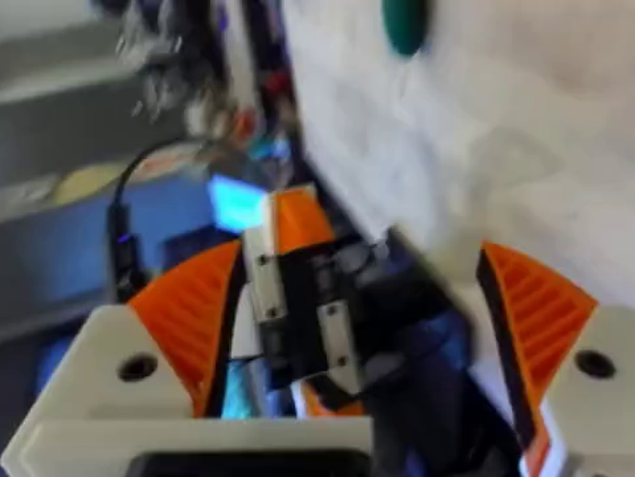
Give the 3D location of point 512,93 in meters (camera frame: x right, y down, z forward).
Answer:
(0.136, -0.101, 0.325)

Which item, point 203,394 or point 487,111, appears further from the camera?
point 487,111

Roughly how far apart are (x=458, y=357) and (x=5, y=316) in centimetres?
331.4

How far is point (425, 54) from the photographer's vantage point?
425mm

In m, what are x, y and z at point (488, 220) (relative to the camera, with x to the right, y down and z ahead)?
(0.146, -0.015, 0.402)

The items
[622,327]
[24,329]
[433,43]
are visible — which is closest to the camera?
[622,327]

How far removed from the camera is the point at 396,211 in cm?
60.1

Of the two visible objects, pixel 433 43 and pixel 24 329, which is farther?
pixel 24 329

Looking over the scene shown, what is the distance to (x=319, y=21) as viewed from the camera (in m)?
0.675

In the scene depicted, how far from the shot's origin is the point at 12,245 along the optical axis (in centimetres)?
310.6

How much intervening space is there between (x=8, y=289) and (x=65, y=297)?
322 millimetres

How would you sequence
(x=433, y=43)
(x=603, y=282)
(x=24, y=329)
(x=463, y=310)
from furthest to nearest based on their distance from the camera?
(x=24, y=329) > (x=463, y=310) > (x=433, y=43) > (x=603, y=282)

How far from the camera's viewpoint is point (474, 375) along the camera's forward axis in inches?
20.72

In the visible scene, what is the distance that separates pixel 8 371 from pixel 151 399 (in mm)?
3370

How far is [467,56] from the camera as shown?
363 mm

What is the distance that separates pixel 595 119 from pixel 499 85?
0.089m

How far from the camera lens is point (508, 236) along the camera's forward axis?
0.380m

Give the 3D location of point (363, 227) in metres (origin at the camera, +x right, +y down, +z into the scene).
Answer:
(0.072, -0.018, 0.748)

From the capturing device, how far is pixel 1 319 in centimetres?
309.7

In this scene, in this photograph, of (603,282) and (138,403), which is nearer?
(138,403)

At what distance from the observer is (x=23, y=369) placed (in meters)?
2.930

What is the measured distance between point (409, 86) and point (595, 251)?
0.253 meters

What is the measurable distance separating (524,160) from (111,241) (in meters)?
0.336
